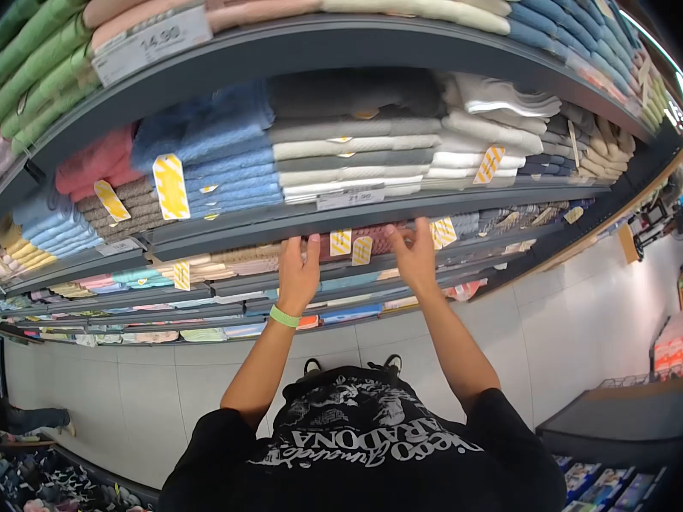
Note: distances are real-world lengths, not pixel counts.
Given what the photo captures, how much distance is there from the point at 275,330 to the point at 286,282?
7.8cm

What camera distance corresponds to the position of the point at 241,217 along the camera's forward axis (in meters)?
0.39

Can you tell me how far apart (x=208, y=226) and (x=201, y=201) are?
5.4 cm

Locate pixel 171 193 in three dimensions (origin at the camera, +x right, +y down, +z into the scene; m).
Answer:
(-0.200, -0.076, 0.258)

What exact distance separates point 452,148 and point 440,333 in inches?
11.49

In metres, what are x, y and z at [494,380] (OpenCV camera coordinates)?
(0.257, 0.205, 0.346)

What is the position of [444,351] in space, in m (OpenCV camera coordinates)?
(0.176, 0.161, 0.401)

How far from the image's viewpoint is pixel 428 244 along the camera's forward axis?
0.42 meters

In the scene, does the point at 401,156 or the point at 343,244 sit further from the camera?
the point at 343,244

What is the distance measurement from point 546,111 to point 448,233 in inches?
13.40

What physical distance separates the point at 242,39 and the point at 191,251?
389mm

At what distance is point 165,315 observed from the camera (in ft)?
2.79

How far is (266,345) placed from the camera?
0.38 m

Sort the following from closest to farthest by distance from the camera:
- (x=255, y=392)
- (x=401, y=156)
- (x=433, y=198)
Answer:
(x=401, y=156) < (x=255, y=392) < (x=433, y=198)

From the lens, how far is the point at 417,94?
0.833ft

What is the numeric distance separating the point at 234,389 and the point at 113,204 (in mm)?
352

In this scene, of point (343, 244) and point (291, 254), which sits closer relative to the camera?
point (291, 254)

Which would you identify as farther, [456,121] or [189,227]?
[189,227]

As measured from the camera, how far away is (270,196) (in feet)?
1.18

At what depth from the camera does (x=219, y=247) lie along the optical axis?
17.97 inches

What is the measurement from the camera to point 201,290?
60.4 centimetres

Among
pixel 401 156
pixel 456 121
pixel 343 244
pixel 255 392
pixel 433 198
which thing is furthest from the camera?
pixel 343 244

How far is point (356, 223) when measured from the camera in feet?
1.50
